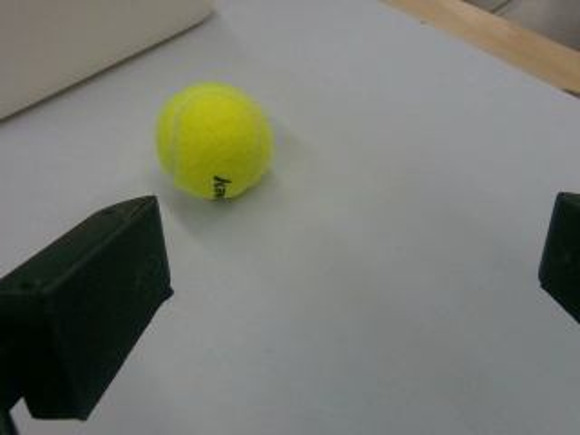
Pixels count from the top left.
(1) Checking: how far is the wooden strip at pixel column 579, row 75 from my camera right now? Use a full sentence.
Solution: The distance from the camera to the wooden strip at pixel column 579, row 75 is 33.9 centimetres.
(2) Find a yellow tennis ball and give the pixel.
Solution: column 216, row 138
